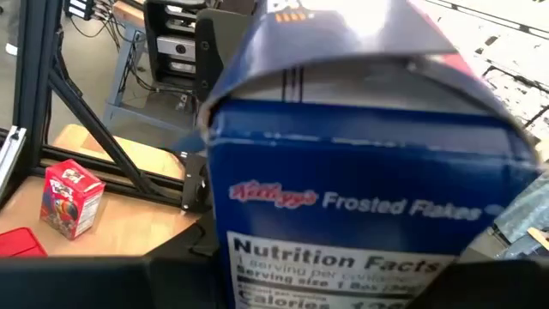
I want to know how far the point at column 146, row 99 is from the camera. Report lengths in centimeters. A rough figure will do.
203 centimeters
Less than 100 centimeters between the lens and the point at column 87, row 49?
no
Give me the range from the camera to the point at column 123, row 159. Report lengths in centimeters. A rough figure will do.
55 centimeters
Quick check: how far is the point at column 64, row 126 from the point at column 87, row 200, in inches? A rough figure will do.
13 inches
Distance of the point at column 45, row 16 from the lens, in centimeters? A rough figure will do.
40 centimeters
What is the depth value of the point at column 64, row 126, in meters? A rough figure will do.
0.67 meters
